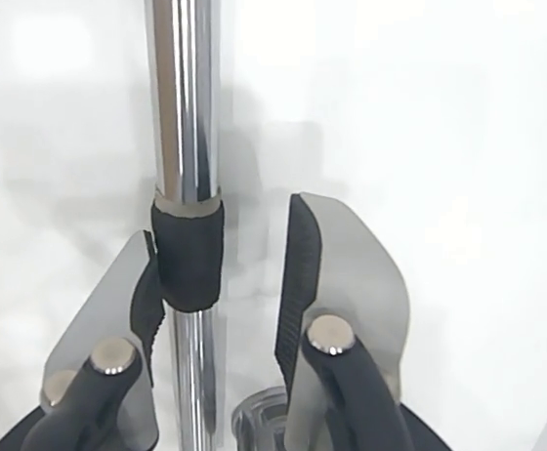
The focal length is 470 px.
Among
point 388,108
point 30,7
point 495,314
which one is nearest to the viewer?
point 30,7

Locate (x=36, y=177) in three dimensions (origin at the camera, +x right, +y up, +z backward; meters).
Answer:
(-0.065, 0.012, -0.124)

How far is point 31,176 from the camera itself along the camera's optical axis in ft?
0.407

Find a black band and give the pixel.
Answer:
[188, 255]

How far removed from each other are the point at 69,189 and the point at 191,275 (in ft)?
0.142

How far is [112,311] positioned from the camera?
98 millimetres

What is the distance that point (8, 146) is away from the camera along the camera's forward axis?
118 millimetres

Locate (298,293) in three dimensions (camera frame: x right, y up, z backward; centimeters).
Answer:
(0.5, -1.6, -10.7)

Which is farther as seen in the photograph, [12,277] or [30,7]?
[12,277]

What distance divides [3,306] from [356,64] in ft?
0.432

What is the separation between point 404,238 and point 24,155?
0.115 meters

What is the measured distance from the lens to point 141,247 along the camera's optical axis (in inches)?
4.55

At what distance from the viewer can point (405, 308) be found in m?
0.096

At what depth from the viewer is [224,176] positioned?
0.433 feet

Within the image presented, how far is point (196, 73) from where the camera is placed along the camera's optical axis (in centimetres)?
9.5

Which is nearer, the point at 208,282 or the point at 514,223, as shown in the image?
the point at 208,282

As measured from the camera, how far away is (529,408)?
8.56 inches

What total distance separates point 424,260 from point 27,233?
12.5 centimetres
